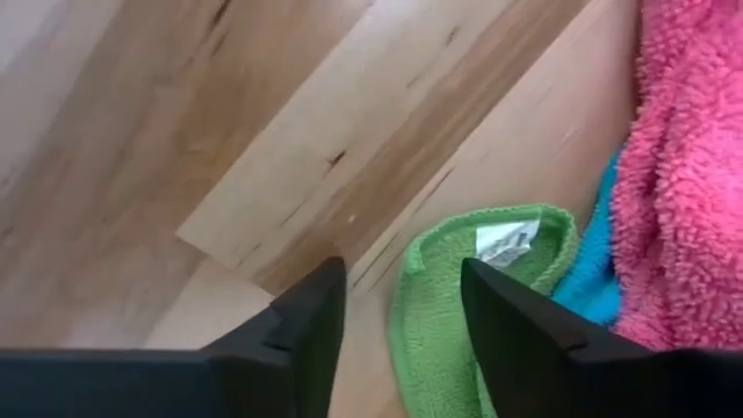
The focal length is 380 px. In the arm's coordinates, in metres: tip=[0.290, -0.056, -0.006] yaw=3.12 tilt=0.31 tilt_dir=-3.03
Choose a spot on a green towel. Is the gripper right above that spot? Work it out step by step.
Green towel: pixel (437, 370)
Spot straight below the gripper: (382, 248)
Offset right in the image ~ 0.015 m
Offset up in the image ~ -0.043 m
Image right, in the arm's axes = (cos(yaw), sin(yaw)) = (cos(3.12), sin(3.12)) = (-1.000, 0.022)
Image up, in the arm's axes = (-sin(yaw), cos(yaw)) = (-0.022, -1.000)
Move = offset right * image right + offset up * image up = 0.015 * (-1.000, 0.022) + (-0.043) * (-0.022, -1.000) = (-0.014, 0.043) m
New position = tip + move = (0.290, -0.056) + (-0.014, 0.043) = (0.276, -0.013) m
Distance to move = sqrt((-0.014)**2 + 0.043**2) = 0.045 m
Lined up (within 0.02 m)? 0.045 >= 0.02, so no
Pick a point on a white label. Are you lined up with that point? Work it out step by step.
White label: pixel (504, 239)
Spot straight below the gripper: (382, 248)
Offset right in the image ~ 0.034 m
Offset up in the image ~ 0.007 m
Image right, in the arm's axes = (cos(yaw), sin(yaw)) = (cos(3.12), sin(3.12)) = (-1.000, 0.022)
Image up, in the arm's axes = (-sin(yaw), cos(yaw)) = (-0.022, -1.000)
Move = offset right * image right + offset up * image up = 0.034 * (-1.000, 0.022) + 0.007 * (-0.022, -1.000) = (-0.034, -0.006) m
New position = tip + move = (0.290, -0.056) + (-0.034, -0.006) = (0.256, -0.062) m
Distance to move = sqrt((-0.034)**2 + (-0.006)**2) = 0.035 m
Lined up (within 0.02 m)? 0.035 >= 0.02, so no
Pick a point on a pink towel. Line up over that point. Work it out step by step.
Pink towel: pixel (677, 204)
Spot straight below the gripper: (382, 248)
Offset right in the image ~ 0.070 m
Offset up in the image ~ 0.023 m
Image right, in the arm's axes = (cos(yaw), sin(yaw)) = (cos(3.12), sin(3.12)) = (-1.000, 0.022)
Image up, in the arm's axes = (-sin(yaw), cos(yaw)) = (-0.022, -1.000)
Move = offset right * image right + offset up * image up = 0.070 * (-1.000, 0.022) + 0.023 * (-0.022, -1.000) = (-0.071, -0.021) m
New position = tip + move = (0.290, -0.056) + (-0.071, -0.021) = (0.219, -0.077) m
Distance to move = sqrt((-0.071)**2 + (-0.021)**2) = 0.074 m
Already lined up (within 0.02 m)? 0.074 >= 0.02, so no
